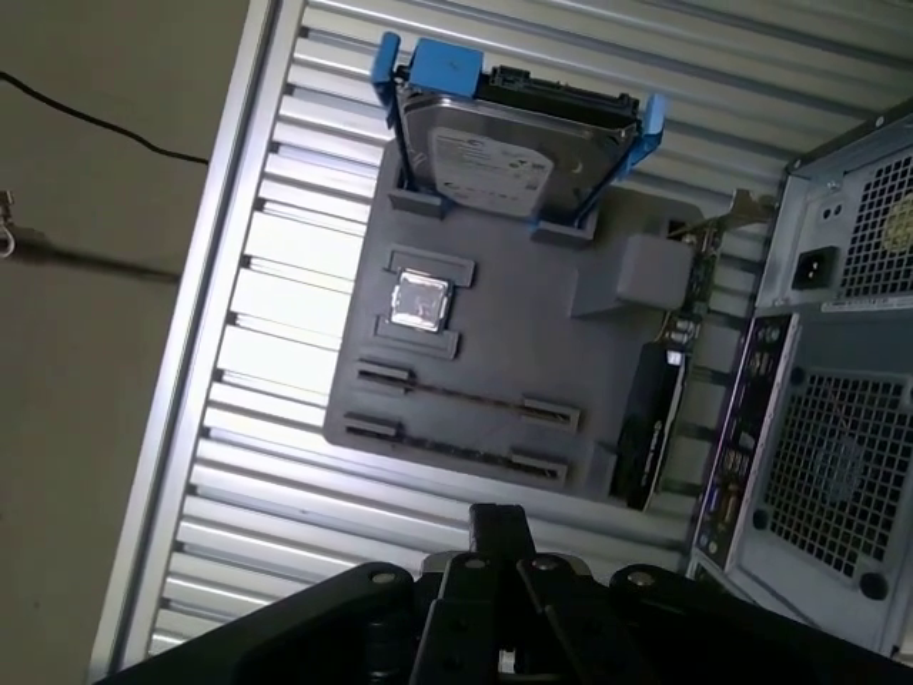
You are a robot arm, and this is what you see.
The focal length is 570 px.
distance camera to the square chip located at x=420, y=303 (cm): 36
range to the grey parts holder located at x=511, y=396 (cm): 37
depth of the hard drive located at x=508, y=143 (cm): 25
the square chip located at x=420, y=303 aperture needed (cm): 4
